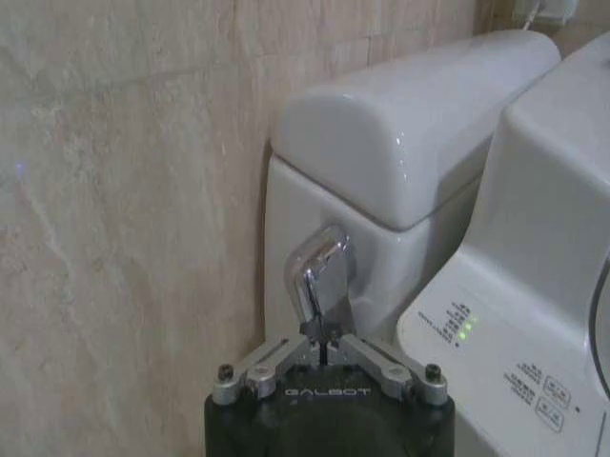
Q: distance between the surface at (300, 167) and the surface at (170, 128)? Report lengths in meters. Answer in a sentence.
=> The distance of the surface at (300, 167) from the surface at (170, 128) is about 0.112 m.
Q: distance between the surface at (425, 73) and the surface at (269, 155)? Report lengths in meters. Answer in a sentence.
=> The distance of the surface at (425, 73) from the surface at (269, 155) is about 0.167 m.
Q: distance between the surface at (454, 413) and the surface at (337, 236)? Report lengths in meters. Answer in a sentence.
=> The distance of the surface at (454, 413) from the surface at (337, 236) is about 0.143 m.
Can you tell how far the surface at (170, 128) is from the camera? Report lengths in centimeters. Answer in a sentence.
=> In this image, the depth of the surface at (170, 128) is roughly 25.5 cm.
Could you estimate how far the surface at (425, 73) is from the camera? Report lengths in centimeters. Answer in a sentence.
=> The surface at (425, 73) sits 28.1 cm from the camera.
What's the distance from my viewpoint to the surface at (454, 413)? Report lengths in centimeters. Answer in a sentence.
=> The surface at (454, 413) is at a depth of 11.5 cm.
